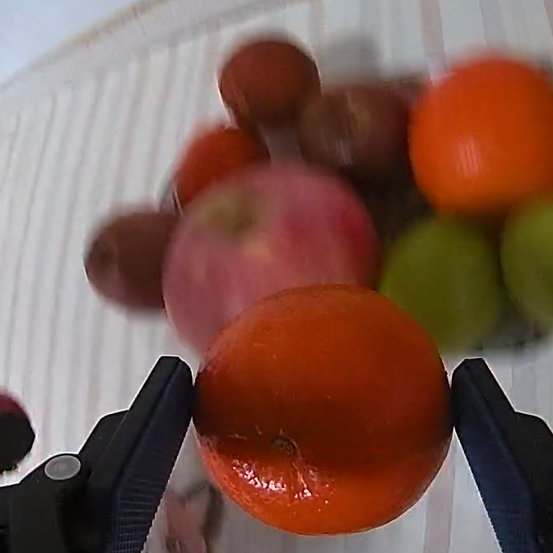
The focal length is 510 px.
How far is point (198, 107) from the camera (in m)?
0.383
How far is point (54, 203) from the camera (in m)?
0.441
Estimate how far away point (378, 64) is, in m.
0.319
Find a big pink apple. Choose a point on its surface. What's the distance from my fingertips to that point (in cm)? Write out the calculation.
Where the fingertips would meet: pixel (322, 375), depth ≈ 12.9 cm
Big pink apple: pixel (275, 228), depth ≈ 20.4 cm
Forward = object depth − fingertip depth = 20.4 − 12.9 = 7.5 cm
Right of the fingertips ≈ -1.8 cm
Down from the fingertips ≈ -3.9 cm
Total distance = √(forward² + right² + down²) = √(7.5² + (-1.8)² + (-3.9)²) = 8.6 cm
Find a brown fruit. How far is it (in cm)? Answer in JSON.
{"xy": [124, 257], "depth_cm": 25.0}
